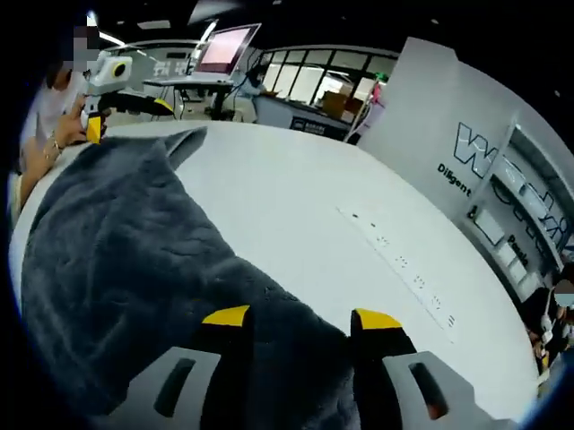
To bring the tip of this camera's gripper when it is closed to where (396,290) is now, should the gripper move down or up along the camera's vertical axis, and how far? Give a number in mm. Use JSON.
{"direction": "down", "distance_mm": 25}

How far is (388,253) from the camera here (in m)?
0.249

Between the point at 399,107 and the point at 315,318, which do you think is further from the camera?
the point at 399,107

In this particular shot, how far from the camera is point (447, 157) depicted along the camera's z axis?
5.453 feet

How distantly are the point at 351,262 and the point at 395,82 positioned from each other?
2.730 meters

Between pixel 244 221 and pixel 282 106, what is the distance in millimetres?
2170

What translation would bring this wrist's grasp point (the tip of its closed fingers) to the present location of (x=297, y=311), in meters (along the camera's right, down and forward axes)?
(-0.012, 0.003, -0.011)

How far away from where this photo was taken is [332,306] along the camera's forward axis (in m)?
0.154

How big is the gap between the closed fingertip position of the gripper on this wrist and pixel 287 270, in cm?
4.8

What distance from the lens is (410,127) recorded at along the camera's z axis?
1.867 meters

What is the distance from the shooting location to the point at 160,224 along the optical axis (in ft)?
0.419

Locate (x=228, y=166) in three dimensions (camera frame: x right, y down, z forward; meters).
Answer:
(-0.112, -0.093, 0.282)

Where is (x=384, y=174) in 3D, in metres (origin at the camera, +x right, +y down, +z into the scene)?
(0.320, -0.185, 0.637)

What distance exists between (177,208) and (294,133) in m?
0.586

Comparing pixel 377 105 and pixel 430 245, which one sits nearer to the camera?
pixel 430 245

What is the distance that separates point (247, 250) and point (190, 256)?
0.060m

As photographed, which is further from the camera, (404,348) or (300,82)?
(300,82)

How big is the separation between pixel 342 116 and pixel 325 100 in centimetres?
54.5

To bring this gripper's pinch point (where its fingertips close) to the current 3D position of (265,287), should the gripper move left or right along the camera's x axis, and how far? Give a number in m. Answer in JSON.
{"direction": "left", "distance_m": 0.033}

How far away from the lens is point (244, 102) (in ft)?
7.008

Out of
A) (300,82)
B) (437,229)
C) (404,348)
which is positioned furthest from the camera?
(300,82)

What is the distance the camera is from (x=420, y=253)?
0.937ft

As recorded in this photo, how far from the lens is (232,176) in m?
0.261

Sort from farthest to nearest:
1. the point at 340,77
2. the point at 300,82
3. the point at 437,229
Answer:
the point at 300,82 > the point at 340,77 > the point at 437,229

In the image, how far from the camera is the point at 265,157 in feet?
1.181

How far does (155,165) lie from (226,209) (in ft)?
0.341

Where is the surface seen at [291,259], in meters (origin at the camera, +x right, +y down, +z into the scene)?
(-0.006, 0.034, 0.182)
